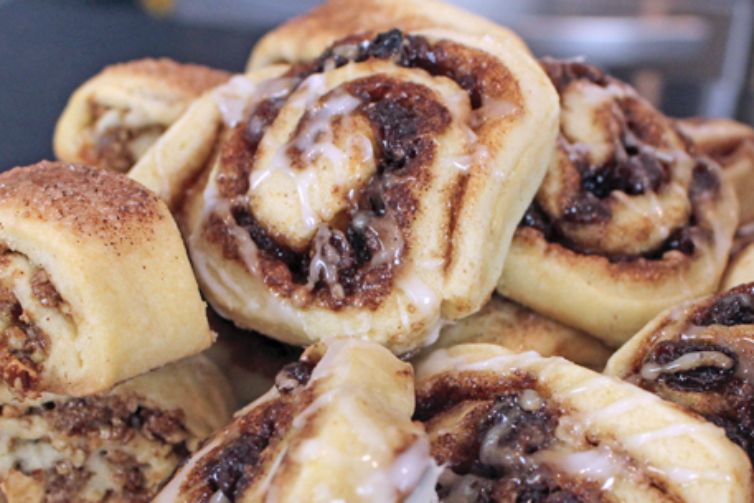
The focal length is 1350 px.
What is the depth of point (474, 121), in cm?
24.6
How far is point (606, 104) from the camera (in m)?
0.274
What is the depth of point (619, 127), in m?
0.272
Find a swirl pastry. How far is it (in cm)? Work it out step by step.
Position in the image: (360, 187)
Opposite edges: (188, 239), (555, 121)
Size in pixels = sqrt((555 - 188)^2 + (239 - 121)^2) = 386 px
Actual size: about 7.0 cm
Distance = focal length * actual size / size in pixels = 1350 * 7.0 / 386 = 24.5 cm
